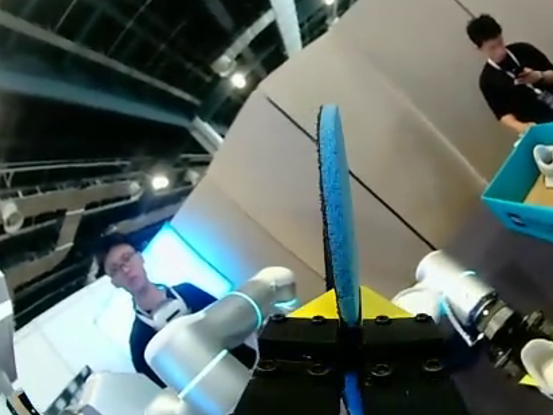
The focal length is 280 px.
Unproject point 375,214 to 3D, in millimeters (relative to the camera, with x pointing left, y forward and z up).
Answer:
(-598, 1641, -49)

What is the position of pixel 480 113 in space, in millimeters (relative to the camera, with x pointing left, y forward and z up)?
(-1341, 1458, 638)

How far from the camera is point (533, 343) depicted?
10.03 inches

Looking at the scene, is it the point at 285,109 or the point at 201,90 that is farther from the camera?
the point at 201,90

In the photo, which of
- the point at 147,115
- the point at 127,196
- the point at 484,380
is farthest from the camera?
the point at 127,196

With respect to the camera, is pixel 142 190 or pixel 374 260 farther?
pixel 142 190

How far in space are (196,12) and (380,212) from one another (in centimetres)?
463.5

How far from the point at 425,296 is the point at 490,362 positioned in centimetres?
22.2

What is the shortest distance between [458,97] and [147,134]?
18.821 feet

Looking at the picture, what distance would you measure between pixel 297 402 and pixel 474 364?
24.60 inches

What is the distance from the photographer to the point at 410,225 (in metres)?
1.623

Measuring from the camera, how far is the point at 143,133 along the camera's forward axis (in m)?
5.379

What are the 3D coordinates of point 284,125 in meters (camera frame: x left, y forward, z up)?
(-0.037, 1.648, 0.490)

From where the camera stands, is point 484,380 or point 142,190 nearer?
point 484,380

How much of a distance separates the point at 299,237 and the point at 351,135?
0.797m

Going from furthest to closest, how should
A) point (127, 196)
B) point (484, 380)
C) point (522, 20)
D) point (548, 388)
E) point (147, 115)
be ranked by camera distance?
point (127, 196) → point (147, 115) → point (522, 20) → point (484, 380) → point (548, 388)

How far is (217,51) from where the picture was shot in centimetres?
517.5

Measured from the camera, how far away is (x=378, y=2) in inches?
56.32

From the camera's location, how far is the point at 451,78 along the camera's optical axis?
145.3 cm

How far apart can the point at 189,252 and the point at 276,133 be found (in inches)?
39.23

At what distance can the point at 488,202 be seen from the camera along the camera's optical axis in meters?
0.597

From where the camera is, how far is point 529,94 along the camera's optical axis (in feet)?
3.184

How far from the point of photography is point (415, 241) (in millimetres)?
1628
